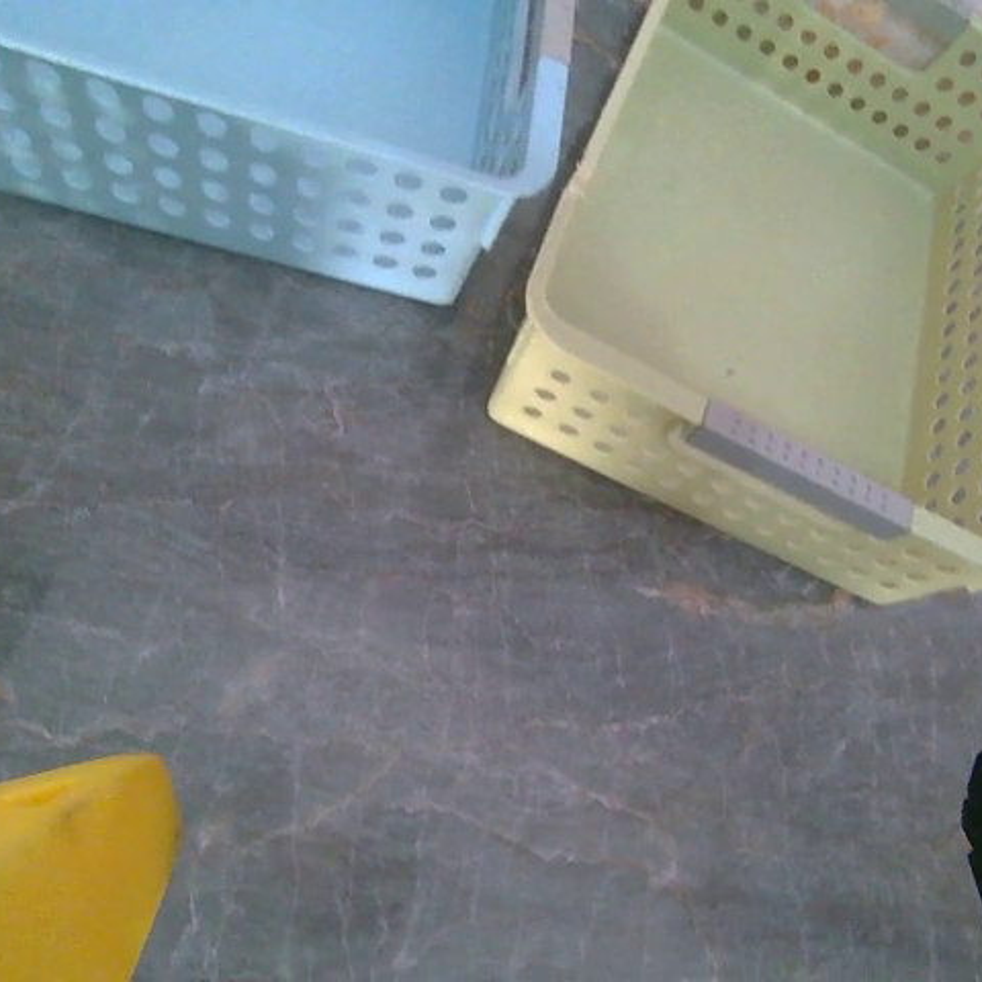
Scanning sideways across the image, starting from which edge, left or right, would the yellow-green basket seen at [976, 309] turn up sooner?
right
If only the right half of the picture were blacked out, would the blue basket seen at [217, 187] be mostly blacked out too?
no
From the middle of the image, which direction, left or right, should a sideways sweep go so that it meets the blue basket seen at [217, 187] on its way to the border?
left
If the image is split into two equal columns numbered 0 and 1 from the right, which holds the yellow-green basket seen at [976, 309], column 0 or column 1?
column 0
